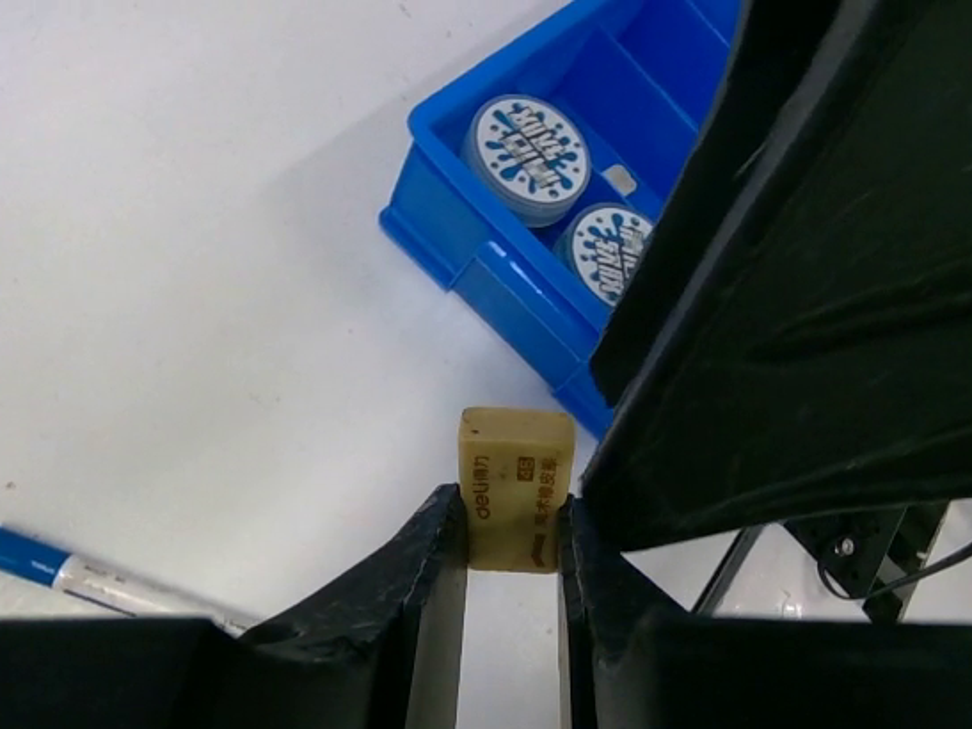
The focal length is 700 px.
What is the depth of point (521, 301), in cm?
33.4
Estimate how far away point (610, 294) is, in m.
0.34
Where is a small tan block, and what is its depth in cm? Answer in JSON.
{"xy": [516, 480], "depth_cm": 12.9}
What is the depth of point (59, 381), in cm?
29.4
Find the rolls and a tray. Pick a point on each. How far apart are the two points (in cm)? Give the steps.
Rolls: pixel (528, 157), depth: about 33.9 cm
Tray: pixel (454, 232), depth: about 34.2 cm
Gap in the image plane: about 5.1 cm
Depth gap = 34.2 - 33.9 = 0.3 cm
Total distance = sqrt(gap in the image plane^2 + depth gap^2) = sqrt(5.1^2 + 0.3^2) = 5.1 cm
